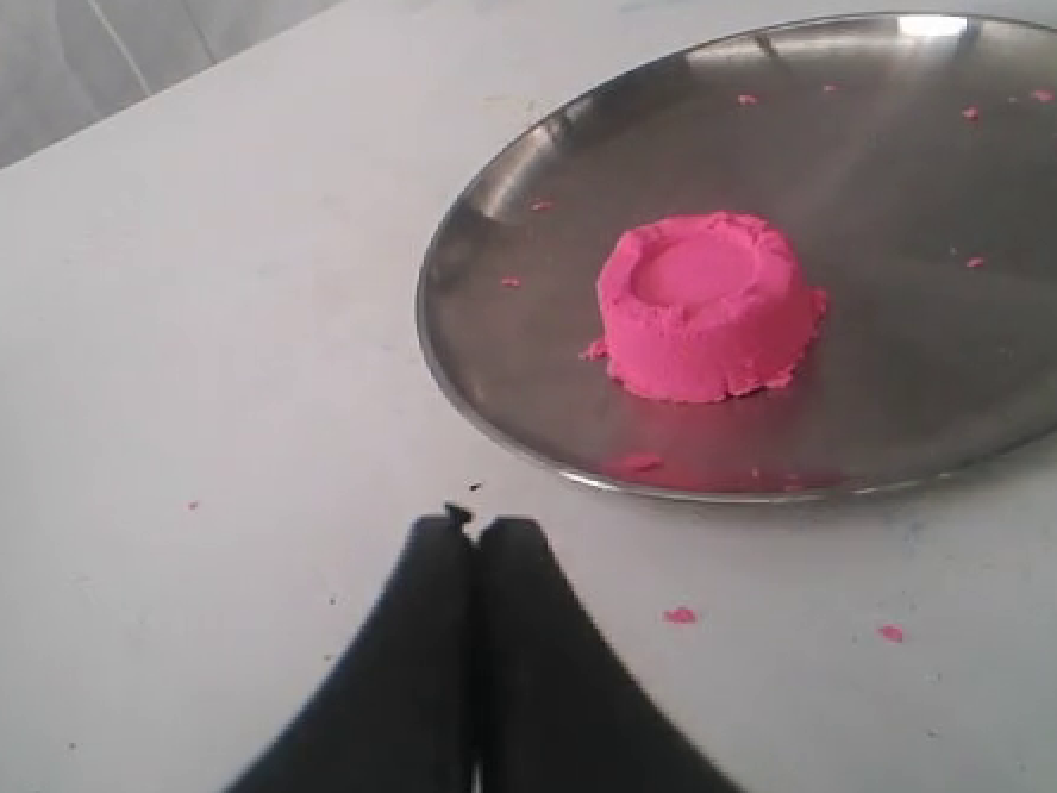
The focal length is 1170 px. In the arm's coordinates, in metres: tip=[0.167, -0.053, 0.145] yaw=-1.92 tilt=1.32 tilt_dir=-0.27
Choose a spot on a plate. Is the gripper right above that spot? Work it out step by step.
Plate: at (941, 382)
Going straight down, the gripper lands: below the picture
Gap right in the picture ≈ 0.094 m
Gap up in the picture ≈ 0.177 m
Picture right, in the arm's axes = (cos(yaw), sin(yaw)) = (cos(-1.92), sin(-1.92)) = (-0.342, -0.940)
Picture up, in the arm's axes = (-sin(yaw), cos(yaw)) = (0.940, -0.342)
Move = gap right * picture right + gap up * picture up = 0.094 * (-0.342, -0.940) + 0.177 * (0.940, -0.342) = (0.134, -0.149) m
Target = tip + move = (0.167, -0.053) + (0.134, -0.149) = (0.301, -0.202) m
Length of the move = sqrt(0.134^2 + (-0.149)^2) = 0.200 m
Lined up (within 0.02 m)? 0.200 >= 0.02, so no
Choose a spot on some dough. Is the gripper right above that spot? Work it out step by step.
Dough: at (705, 303)
Going straight down, the gripper lands: below the picture
Gap right in the picture ≈ 0.037 m
Gap up in the picture ≈ 0.203 m
Picture right, in the arm's axes = (cos(yaw), sin(yaw)) = (cos(-1.92), sin(-1.92)) = (-0.342, -0.940)
Picture up, in the arm's axes = (-sin(yaw), cos(yaw)) = (0.940, -0.342)
Move = gap right * picture right + gap up * picture up = 0.037 * (-0.342, -0.940) + 0.203 * (0.940, -0.342) = (0.178, -0.104) m
Target = tip + move = (0.167, -0.053) + (0.178, -0.104) = (0.345, -0.157) m
Length of the move = sqrt(0.178^2 + (-0.104)^2) = 0.206 m
Lined up (within 0.02 m)? 0.206 >= 0.02, so no
